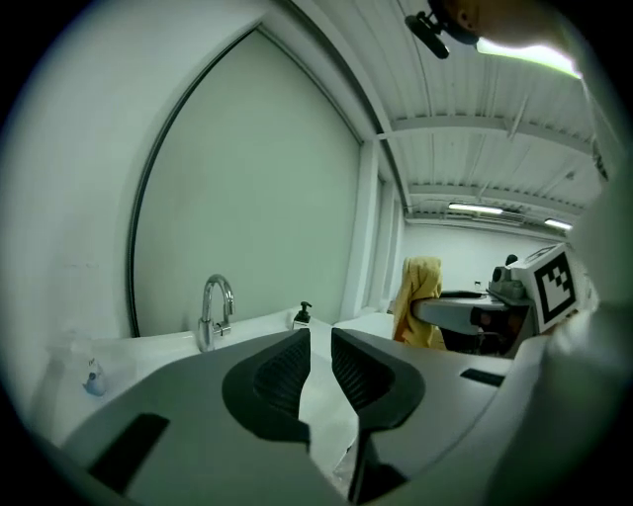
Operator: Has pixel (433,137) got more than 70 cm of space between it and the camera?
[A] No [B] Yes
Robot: B
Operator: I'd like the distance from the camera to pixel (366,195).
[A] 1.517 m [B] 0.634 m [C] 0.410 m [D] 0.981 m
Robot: A
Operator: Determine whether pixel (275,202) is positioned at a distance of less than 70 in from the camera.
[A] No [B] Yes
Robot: B
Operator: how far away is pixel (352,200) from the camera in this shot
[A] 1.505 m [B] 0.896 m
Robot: A
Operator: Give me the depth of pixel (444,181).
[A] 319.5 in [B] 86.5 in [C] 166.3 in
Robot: B
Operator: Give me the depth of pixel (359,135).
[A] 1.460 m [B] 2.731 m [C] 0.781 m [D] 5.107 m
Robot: A
